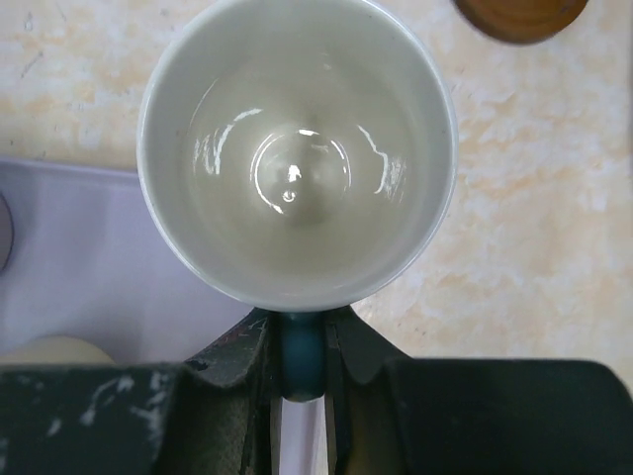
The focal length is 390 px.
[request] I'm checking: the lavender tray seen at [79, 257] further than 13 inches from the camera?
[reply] no
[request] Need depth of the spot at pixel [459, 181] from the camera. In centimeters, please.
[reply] 26.5 centimeters
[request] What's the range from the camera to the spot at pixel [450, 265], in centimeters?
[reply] 26.3 centimeters
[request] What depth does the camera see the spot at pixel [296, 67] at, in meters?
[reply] 0.121 meters
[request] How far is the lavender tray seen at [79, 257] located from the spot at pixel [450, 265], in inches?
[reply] 9.2 inches
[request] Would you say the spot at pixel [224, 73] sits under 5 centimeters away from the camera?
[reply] no
